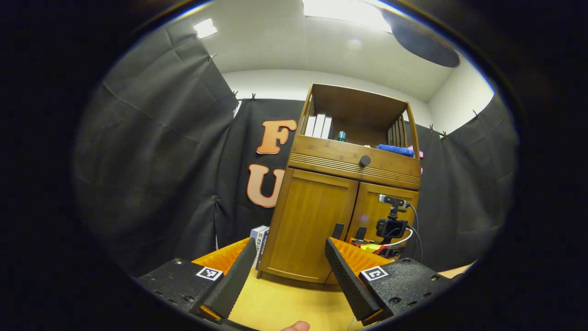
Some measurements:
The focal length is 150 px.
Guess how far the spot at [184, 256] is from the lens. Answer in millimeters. About 646 millimeters from the camera.
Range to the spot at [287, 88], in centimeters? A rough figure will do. The camera is 189 centimeters from the spot at [287, 88].
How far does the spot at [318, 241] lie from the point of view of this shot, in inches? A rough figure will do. The spot at [318, 241] sits about 19 inches away.
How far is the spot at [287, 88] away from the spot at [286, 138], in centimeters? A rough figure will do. ~139 centimeters
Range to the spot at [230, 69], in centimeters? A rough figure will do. The camera is 217 centimeters from the spot at [230, 69].
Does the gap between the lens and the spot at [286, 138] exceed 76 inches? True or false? False
